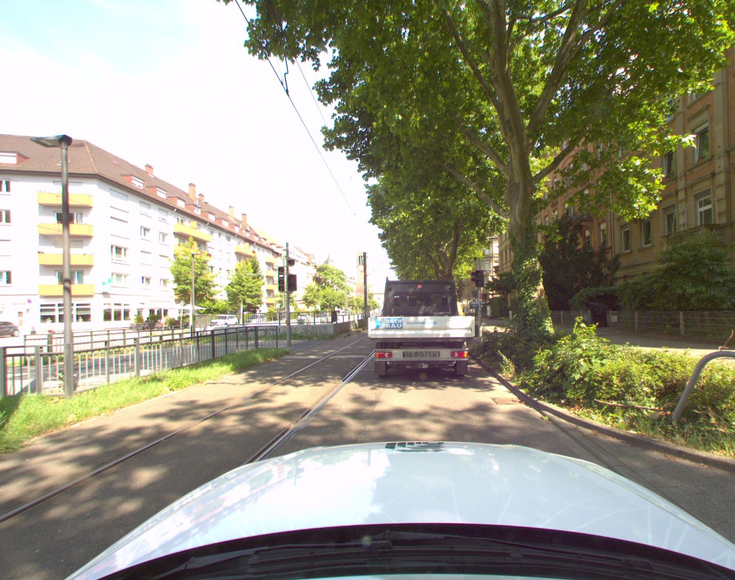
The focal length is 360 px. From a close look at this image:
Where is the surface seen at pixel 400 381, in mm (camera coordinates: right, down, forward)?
(687, 1790, 6978)

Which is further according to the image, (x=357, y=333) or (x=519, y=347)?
(x=357, y=333)

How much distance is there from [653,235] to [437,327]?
73.0ft

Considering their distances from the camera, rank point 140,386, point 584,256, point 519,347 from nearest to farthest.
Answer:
1. point 140,386
2. point 519,347
3. point 584,256

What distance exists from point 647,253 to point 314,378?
78.7 ft

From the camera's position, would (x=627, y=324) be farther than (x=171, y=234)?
No

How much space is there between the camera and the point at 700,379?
3.60 meters

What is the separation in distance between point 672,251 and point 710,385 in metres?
11.8

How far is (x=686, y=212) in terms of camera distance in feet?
58.3

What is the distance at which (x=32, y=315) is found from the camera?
38209 millimetres

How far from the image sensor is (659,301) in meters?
12.2

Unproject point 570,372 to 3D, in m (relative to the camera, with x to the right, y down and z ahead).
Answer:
(2.97, 1.19, 4.85)

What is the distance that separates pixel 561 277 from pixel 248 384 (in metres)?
20.9

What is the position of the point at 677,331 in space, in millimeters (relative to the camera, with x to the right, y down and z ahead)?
(11603, 1510, 11997)

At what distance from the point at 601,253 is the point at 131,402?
26095mm

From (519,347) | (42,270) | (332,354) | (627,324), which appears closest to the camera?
(519,347)

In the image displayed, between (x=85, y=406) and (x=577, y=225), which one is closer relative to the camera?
(x=85, y=406)

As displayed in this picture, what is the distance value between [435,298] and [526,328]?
2.48 metres

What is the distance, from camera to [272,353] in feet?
39.9

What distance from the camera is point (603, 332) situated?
15.7 metres

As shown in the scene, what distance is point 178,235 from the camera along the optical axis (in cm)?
5160

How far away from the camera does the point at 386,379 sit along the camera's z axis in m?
7.42

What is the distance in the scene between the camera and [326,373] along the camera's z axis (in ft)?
28.5
